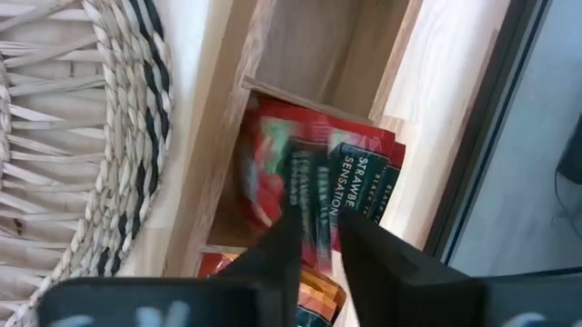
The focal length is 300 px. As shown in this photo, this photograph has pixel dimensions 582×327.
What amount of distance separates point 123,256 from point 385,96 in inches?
6.48

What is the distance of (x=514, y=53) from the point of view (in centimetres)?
23.3

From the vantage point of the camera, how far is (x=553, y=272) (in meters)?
2.330

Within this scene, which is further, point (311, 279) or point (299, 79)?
point (299, 79)

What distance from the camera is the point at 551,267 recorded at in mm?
2391

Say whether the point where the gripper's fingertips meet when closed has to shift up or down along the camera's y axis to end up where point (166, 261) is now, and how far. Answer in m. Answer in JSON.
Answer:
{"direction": "down", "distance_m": 0.039}

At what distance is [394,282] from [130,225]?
5.76 inches

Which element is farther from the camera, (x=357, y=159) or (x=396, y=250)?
(x=357, y=159)

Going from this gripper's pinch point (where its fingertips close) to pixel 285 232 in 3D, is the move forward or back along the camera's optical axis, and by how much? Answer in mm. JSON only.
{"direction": "back", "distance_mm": 28}

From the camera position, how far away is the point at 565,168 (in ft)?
6.521

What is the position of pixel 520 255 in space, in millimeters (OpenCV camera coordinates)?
(1661, 660, 2131)

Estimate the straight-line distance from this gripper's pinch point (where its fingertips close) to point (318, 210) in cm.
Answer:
2.1

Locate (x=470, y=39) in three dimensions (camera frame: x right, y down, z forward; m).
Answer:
(0.139, -0.097, 0.228)

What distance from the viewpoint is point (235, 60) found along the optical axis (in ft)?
0.413

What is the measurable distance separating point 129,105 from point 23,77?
0.131ft

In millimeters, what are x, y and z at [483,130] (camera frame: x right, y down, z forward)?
(160, -29, 246)

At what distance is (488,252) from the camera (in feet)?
6.345

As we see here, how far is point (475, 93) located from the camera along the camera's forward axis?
24.8cm

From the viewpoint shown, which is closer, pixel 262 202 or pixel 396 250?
pixel 396 250

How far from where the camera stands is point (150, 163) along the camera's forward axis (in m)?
0.154

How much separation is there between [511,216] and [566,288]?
2377mm

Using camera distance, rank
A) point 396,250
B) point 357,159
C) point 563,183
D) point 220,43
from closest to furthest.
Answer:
1. point 396,250
2. point 357,159
3. point 220,43
4. point 563,183

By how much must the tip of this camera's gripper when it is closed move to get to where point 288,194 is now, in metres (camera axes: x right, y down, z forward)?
(-0.012, -0.005, 0.024)

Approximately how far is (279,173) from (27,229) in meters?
0.122

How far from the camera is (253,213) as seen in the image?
144 mm

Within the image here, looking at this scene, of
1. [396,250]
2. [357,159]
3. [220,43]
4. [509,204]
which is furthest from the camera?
[509,204]

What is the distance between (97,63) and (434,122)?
228 mm
